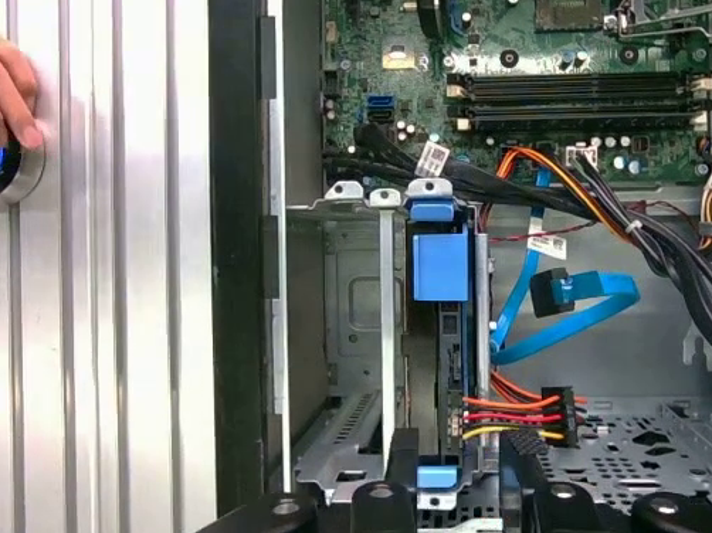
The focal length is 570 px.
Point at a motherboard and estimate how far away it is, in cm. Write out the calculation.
Position in the image: (482, 27)
Edges: (324, 39), (708, 39)
Size in pixels = 708 - 324 = 384 px
Physical size ≈ 24.1 cm
Distance from the camera = focal length · physical size / size in pixels = 570 · 24.1 / 384 = 35.8 cm
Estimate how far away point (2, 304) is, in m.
0.40
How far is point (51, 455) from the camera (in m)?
0.40
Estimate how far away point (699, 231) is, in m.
0.33
